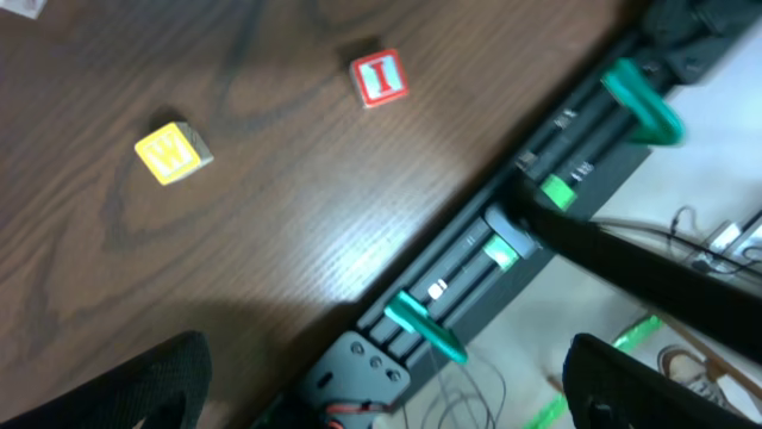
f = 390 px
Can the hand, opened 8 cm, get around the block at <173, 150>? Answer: Yes.
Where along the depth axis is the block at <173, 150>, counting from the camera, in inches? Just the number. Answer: 10
